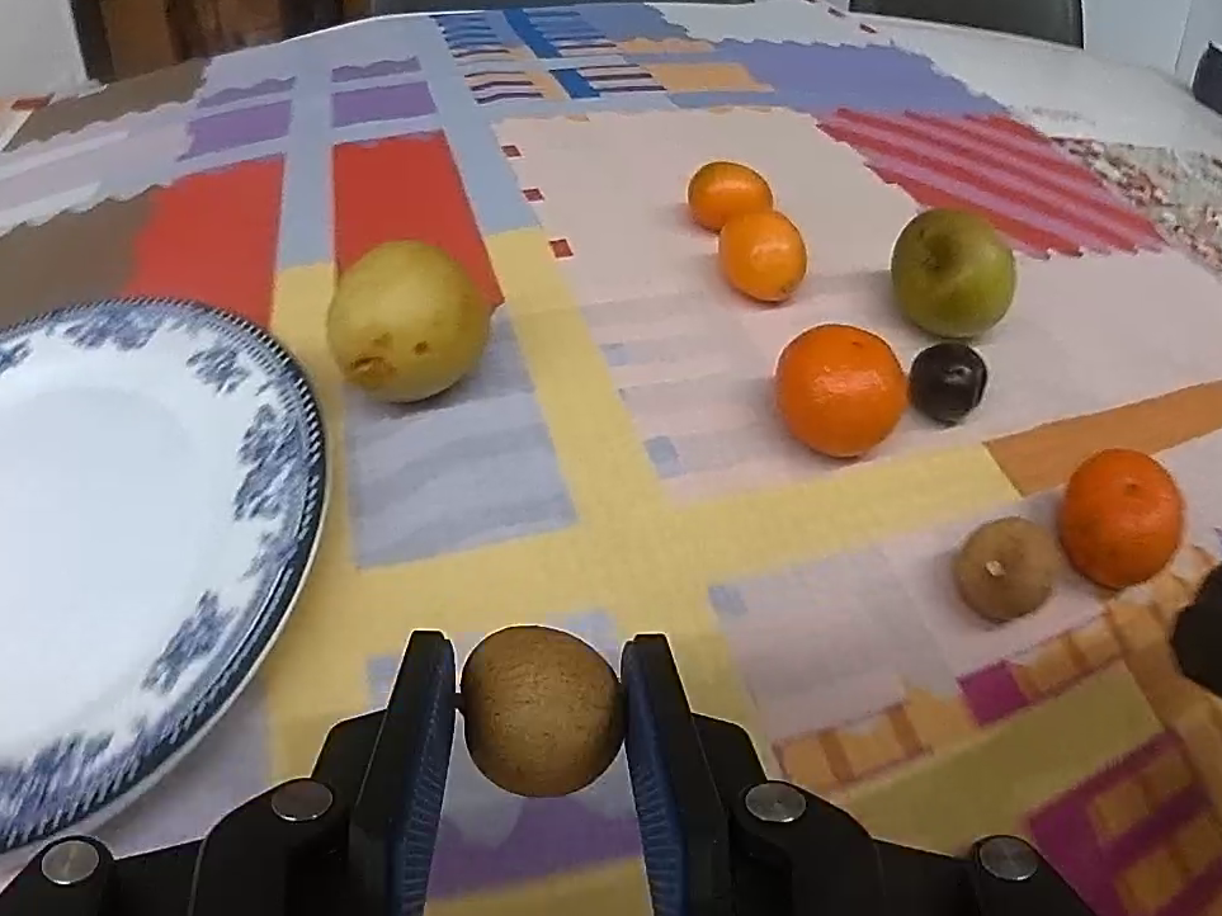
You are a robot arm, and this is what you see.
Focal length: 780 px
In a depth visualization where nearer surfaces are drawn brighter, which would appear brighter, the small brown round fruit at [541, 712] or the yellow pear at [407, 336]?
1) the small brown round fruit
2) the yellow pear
1) the small brown round fruit
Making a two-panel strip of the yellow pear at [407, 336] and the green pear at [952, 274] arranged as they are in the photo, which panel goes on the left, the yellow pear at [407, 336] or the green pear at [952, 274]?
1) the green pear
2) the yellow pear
2) the yellow pear
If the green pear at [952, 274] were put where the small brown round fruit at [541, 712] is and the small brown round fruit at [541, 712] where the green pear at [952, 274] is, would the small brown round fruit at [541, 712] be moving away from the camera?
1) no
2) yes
2) yes
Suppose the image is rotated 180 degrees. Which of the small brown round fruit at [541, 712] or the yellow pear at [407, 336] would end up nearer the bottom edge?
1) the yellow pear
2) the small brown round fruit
1) the yellow pear
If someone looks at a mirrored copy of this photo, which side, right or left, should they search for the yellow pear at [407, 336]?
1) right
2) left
1) right
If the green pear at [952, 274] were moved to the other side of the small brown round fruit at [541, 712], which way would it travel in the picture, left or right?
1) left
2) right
1) left
